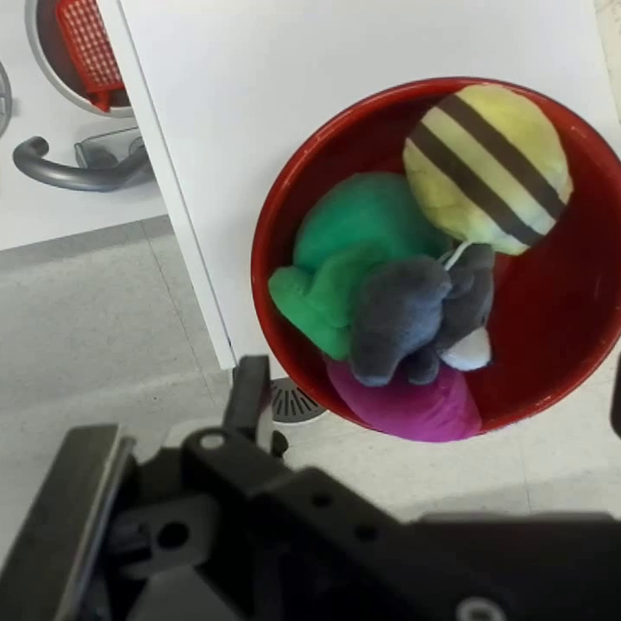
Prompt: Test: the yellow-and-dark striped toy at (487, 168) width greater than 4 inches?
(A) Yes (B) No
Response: B

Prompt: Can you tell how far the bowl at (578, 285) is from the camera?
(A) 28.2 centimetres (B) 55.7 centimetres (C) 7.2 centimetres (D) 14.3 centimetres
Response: A

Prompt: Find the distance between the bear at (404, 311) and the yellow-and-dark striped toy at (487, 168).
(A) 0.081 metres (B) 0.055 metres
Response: B

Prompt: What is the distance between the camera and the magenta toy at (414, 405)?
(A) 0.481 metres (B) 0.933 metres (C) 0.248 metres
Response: C

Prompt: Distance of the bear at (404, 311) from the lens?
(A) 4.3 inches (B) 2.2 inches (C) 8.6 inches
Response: C

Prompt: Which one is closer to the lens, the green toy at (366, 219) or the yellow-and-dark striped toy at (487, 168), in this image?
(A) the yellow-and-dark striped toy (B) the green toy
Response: A

